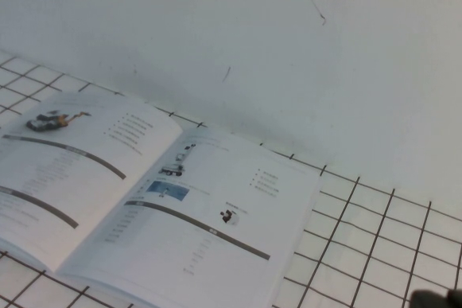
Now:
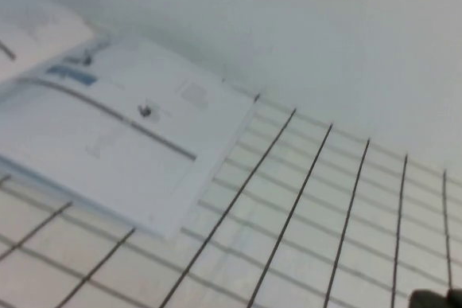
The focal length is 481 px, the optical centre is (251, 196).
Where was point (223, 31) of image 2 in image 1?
[289, 116]
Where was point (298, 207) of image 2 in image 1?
[358, 298]
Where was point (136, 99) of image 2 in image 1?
[219, 204]
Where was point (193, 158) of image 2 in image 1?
[267, 259]
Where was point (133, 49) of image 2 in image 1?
[213, 144]
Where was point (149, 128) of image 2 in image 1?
[231, 235]
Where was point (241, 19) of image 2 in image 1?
[304, 107]
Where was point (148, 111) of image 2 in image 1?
[229, 216]
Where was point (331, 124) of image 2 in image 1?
[394, 189]
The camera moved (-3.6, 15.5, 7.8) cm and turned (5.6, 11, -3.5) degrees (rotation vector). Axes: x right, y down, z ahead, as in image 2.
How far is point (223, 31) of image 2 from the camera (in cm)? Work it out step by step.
In image 1: (289, 116)
Lens distortion: small
Without the rotation = (289, 116) rotated by (-5.6, -11, 3.5) degrees = (200, 163)
Disparity in y = 163 − 31 = 132 px
Pixels from centre = 163 − 196 = -33 px
Depth = (focal length × move down − pixels from centre × move ahead) ÷ disparity = (481 × 15.5 − (-33) × 7.8) ÷ 132 = (7455.5 − (-257.4)) ÷ 132 = 7712.9 ÷ 132 = 58.4 cm
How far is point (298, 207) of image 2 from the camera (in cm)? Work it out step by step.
In image 1: (358, 298)
Lens distortion: small
Without the rotation = (358, 298) rotated by (-5.6, -11, 3.5) degrees = (258, 349)
Disparity in y = 349 − 207 = 142 px
Pixels from centre = 349 − 196 = 153 px
Depth = (focal length × move down − pixels from centre × move ahead) ÷ disparity = (481 × 15.5 − 153 × 7.8) ÷ 142 = (7455.5 − 1193.4) ÷ 142 = 6262.1 ÷ 142 = 44.1 cm
